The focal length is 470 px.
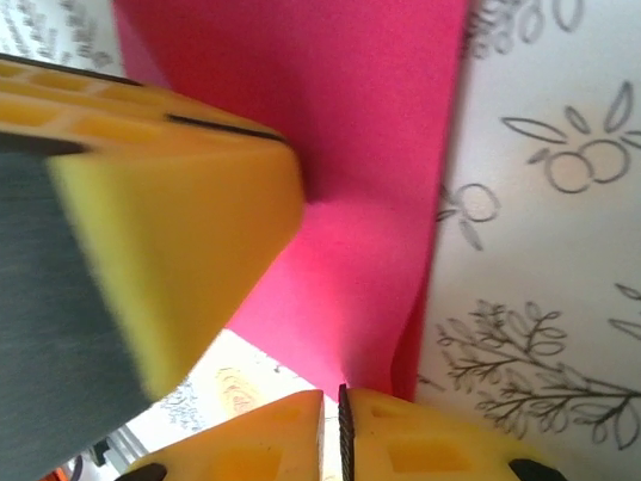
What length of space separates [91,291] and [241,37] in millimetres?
52

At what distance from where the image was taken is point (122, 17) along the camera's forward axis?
4.35 inches

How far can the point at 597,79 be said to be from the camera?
0.048 m

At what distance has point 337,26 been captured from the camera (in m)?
0.068

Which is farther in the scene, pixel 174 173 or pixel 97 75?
pixel 97 75

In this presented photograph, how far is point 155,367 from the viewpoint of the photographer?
0.062 metres

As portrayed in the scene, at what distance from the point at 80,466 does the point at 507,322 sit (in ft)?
1.495

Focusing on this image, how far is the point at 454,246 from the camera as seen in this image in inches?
2.72

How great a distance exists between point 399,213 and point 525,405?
1.38 inches

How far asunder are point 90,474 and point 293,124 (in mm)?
479

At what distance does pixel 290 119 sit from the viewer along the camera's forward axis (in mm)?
81

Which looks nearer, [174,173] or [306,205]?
[174,173]

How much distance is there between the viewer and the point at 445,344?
77 mm

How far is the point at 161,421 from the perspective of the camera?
0.719ft

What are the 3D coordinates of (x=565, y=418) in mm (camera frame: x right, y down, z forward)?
(35, 26, 66)

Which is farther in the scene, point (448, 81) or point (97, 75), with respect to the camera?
point (97, 75)

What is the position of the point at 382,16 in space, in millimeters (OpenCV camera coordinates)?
(8, -31, 62)

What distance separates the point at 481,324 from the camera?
71 mm

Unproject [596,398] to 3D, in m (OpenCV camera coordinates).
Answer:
(0.037, 0.021, 0.062)
